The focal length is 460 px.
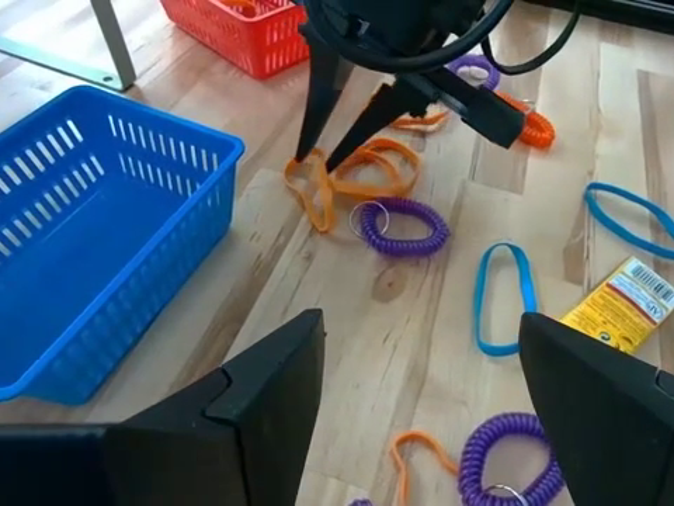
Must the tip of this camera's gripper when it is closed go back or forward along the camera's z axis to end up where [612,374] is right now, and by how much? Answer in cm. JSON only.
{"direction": "back", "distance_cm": 3.9}

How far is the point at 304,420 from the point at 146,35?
424mm

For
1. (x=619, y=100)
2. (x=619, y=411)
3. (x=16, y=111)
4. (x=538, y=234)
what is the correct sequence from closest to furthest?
1. (x=619, y=411)
2. (x=538, y=234)
3. (x=16, y=111)
4. (x=619, y=100)

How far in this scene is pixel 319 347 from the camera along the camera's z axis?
0.318ft

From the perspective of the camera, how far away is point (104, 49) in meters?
0.40

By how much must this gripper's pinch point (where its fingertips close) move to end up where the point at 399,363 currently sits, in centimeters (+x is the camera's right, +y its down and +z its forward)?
(1.2, 3.7, 12.3)

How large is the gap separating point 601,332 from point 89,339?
24.0 centimetres

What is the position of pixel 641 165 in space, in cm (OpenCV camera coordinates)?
(23.2, -6.7, 32.6)

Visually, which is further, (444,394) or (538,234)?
(538,234)

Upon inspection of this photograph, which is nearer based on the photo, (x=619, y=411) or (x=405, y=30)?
(x=619, y=411)

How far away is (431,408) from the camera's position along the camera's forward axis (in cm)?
21.6

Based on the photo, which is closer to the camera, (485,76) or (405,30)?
(405,30)

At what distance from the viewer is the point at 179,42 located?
407 millimetres

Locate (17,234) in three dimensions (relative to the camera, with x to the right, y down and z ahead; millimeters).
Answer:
(-171, -10, 260)

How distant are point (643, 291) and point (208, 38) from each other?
37.5 centimetres

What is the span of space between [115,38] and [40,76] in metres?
0.08

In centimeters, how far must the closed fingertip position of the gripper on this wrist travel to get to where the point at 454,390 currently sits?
13.0

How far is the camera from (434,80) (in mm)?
245

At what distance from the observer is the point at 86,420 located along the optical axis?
21.5 centimetres

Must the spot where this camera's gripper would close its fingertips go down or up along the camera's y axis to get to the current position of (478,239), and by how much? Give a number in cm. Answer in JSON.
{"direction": "up", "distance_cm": 2.8}

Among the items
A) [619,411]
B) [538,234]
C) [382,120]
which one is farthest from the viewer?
[538,234]

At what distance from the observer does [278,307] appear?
25.1 cm

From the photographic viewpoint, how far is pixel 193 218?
22.5cm

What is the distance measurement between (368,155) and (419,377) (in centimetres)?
16.4

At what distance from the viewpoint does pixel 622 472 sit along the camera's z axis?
0.06 meters

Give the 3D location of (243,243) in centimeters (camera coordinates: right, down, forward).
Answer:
(-5.4, -0.5, 27.6)

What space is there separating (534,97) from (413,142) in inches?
5.06
